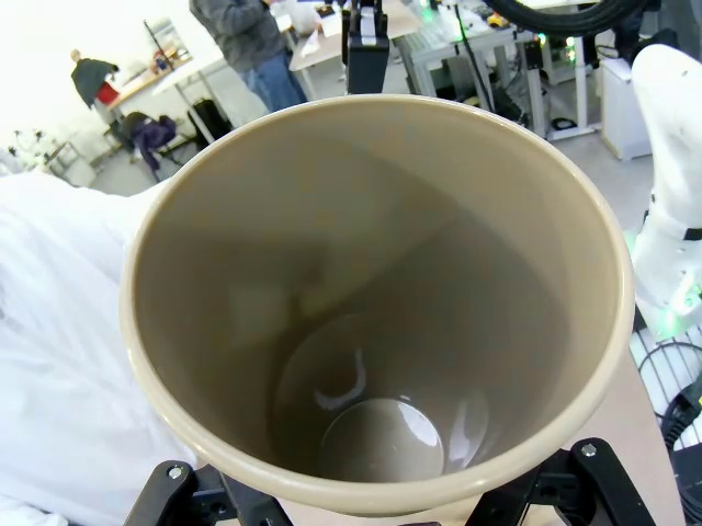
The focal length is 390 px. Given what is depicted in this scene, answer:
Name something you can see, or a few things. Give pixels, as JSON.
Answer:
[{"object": "tumbler", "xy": [373, 308]}]

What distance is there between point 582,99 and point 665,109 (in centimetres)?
182.3

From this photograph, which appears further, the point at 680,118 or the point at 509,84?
the point at 509,84

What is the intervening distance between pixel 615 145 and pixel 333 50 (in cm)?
150.8

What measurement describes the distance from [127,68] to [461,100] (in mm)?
3644

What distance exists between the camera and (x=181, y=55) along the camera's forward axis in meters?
3.272

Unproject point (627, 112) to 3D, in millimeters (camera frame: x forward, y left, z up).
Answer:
(1501, -1316, 845)

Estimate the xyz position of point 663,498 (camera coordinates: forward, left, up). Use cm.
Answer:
(29.0, -32.6, -22.9)

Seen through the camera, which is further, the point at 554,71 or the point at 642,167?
the point at 554,71

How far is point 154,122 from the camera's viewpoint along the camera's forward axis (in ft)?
9.825

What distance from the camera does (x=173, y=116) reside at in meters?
3.387

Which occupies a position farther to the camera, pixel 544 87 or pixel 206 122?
pixel 206 122

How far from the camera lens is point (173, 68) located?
315.2 centimetres

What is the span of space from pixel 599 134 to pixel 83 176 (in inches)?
225.98

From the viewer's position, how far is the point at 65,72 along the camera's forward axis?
3193 millimetres

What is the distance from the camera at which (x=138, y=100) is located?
320.0 cm

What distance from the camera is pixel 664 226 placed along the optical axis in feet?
1.492

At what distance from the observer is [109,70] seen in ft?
10.639
